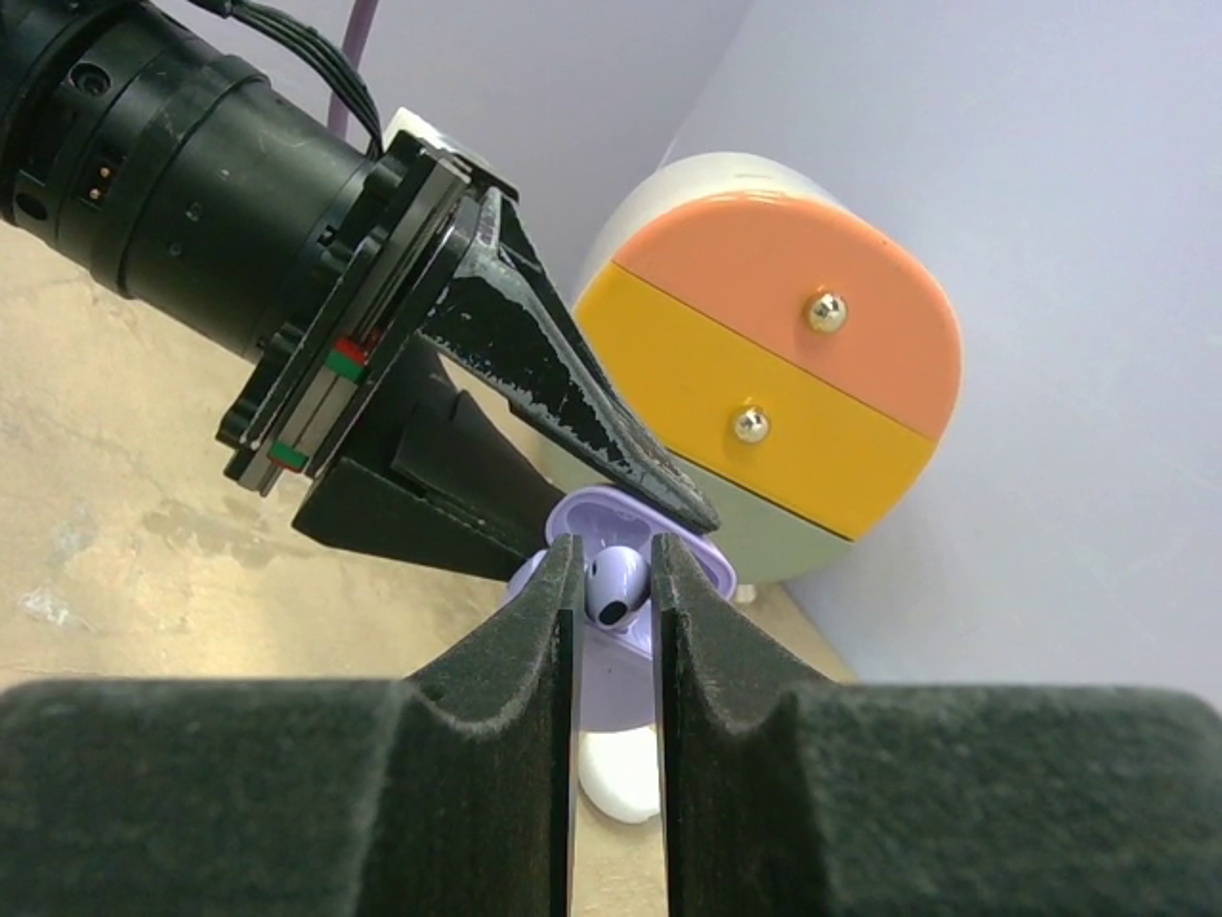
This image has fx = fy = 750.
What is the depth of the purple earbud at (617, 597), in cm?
14.1
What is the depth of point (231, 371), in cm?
45.3
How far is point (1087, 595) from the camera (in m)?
0.462
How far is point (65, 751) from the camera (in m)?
0.033
